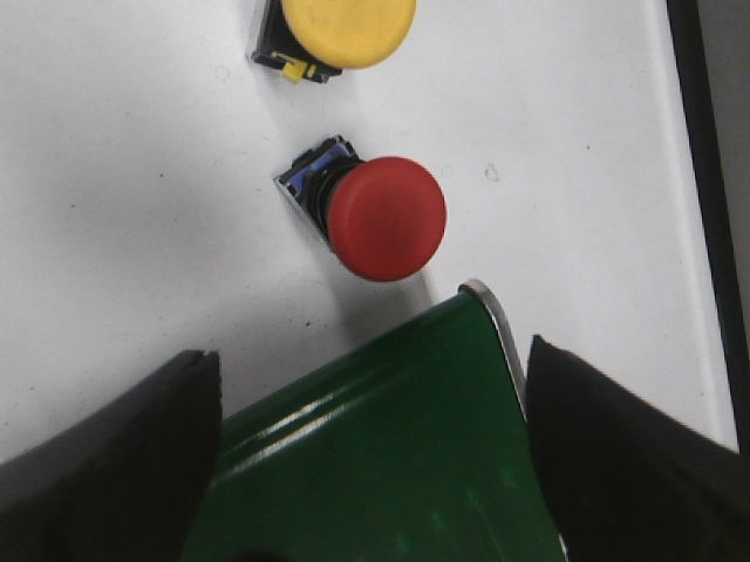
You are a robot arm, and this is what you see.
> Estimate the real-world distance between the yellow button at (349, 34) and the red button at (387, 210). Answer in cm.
5 centimetres
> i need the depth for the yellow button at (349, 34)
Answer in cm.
16 centimetres
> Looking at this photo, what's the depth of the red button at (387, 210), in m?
0.17 metres
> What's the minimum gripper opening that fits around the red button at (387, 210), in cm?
4 centimetres
